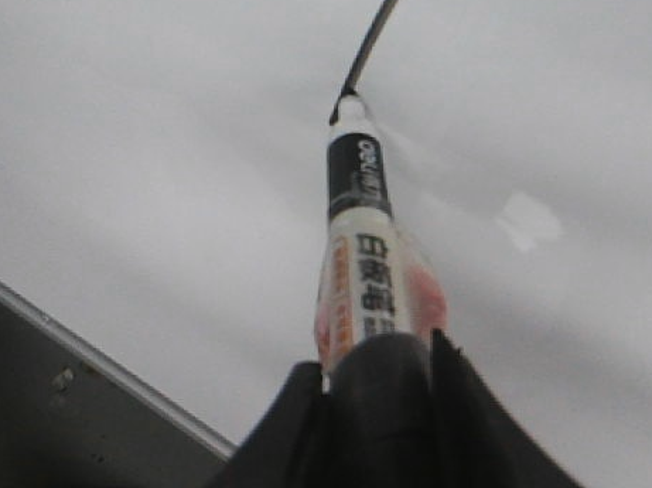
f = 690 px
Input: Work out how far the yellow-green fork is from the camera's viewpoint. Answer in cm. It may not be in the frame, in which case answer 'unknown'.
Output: unknown
